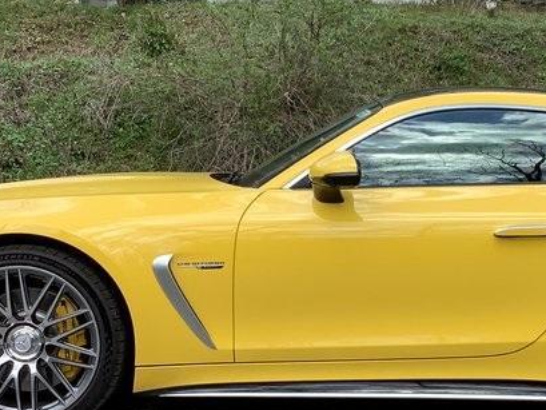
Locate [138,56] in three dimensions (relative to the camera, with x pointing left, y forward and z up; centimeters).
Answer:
(146, 1277, 162)

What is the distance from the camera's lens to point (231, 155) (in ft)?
35.7

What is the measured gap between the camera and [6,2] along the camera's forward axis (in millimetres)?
15232

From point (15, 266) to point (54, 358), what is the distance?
39cm

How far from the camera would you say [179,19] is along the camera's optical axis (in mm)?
14639

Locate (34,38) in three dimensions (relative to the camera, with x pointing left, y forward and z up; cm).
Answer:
(284, 1413, 199)

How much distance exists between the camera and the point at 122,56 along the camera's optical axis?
509 inches

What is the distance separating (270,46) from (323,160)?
674 centimetres

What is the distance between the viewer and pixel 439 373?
4.41 meters

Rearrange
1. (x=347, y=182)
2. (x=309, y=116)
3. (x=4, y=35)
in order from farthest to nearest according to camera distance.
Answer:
(x=4, y=35)
(x=309, y=116)
(x=347, y=182)

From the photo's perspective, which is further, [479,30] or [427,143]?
[479,30]

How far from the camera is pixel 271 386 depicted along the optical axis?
4.48m

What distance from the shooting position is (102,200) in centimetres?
467

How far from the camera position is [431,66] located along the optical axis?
1245 centimetres

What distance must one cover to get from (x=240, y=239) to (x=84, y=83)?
7.90m

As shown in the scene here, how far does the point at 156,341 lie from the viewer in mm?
4487

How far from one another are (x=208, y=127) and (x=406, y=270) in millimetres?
6899

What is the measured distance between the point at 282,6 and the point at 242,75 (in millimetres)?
768

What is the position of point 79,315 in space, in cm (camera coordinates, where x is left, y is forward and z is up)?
(75, 452, -44)

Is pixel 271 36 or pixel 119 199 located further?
pixel 271 36

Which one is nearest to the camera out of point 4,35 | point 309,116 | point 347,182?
point 347,182

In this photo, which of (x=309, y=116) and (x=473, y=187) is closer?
(x=473, y=187)

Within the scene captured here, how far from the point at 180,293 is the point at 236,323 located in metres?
0.25
